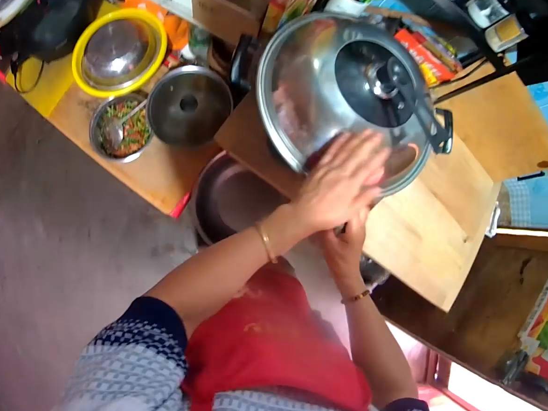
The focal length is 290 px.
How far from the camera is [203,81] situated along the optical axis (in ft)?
2.540

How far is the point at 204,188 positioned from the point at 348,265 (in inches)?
24.67

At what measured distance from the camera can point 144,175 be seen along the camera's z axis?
0.780 m

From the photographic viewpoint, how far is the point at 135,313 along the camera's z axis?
26.5 cm

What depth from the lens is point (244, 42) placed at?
43.3 cm

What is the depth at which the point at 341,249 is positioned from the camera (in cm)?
41.6

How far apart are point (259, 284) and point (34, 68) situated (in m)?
1.045

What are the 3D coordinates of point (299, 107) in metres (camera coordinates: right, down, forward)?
(0.042, -0.156, 0.444)

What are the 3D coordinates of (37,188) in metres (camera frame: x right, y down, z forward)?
(-1.426, -0.079, 1.305)

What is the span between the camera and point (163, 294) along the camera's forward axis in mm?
301

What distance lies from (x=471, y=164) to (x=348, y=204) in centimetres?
74.7

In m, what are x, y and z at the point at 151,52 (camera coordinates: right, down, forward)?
(-0.359, -0.447, 0.703)

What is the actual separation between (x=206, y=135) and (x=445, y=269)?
0.865 meters

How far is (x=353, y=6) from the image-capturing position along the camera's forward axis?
0.548m

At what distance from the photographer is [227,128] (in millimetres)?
637

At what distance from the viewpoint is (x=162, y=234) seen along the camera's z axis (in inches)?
51.37

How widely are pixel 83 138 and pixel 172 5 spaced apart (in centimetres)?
51.0

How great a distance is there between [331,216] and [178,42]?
0.803 m
